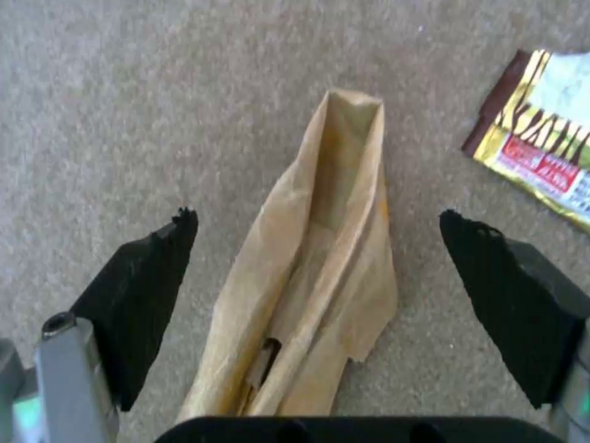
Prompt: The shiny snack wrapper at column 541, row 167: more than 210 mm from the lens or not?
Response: No.

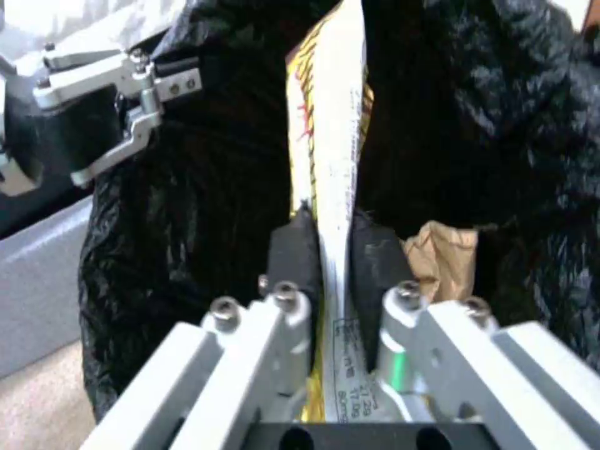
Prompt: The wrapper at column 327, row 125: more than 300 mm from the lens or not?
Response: No.

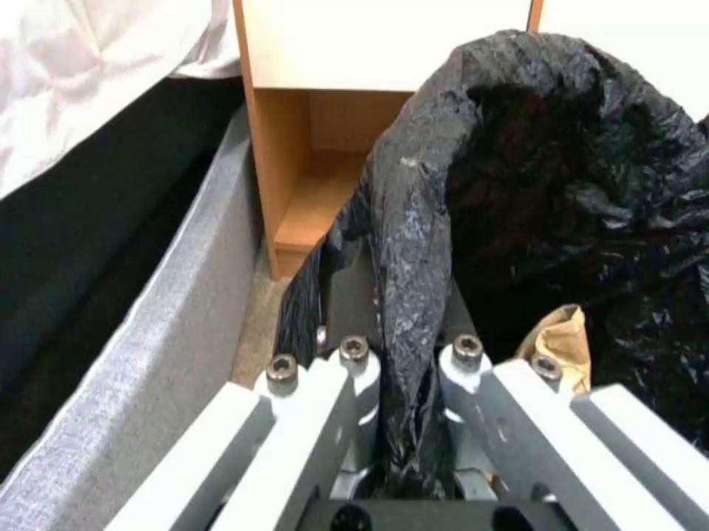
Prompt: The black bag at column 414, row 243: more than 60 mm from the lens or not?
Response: Yes.

